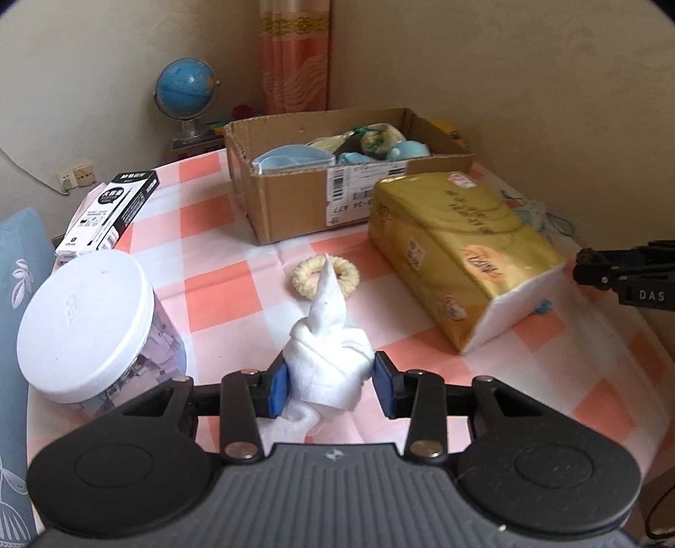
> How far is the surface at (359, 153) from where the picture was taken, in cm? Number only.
35.1
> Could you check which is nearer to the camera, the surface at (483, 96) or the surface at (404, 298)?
surface at (404, 298)
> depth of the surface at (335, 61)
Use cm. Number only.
68.9
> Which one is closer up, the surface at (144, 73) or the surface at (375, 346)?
surface at (375, 346)
